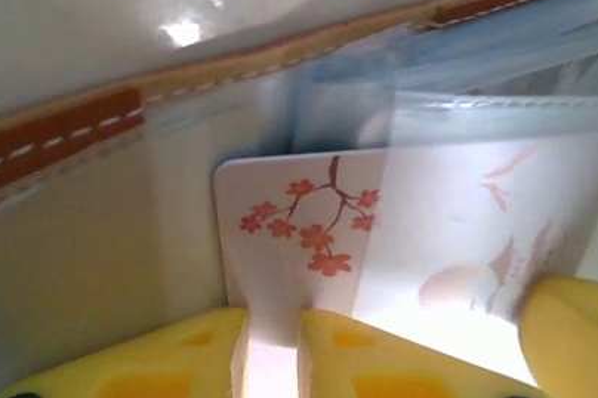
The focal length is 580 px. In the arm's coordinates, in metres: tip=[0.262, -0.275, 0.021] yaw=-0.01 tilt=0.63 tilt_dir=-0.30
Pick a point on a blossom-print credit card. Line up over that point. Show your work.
Blossom-print credit card: pixel (314, 222)
Where the gripper would land: (272, 335)
Error right in the picture ~ 0.006 m
Error up in the picture ~ 0.024 m
Picture right, in the arm's axes = (cos(yaw), sin(yaw)) = (cos(-0.01), sin(-0.01)) = (1.000, -0.010)
Picture up, in the arm's axes = (-sin(yaw), cos(yaw)) = (0.010, 1.000)
Move = error right * picture right + error up * picture up = 0.006 * (1.000, -0.010) + 0.024 * (0.010, 1.000) = (0.006, 0.024) m
Goal = tip + move = (0.262, -0.275) + (0.006, 0.024) = (0.268, -0.251) m
Distance to move = sqrt(0.006**2 + 0.024**2) = 0.025 m
Lined up before the move (within 0.02 m)? 0.025 >= 0.02, so no
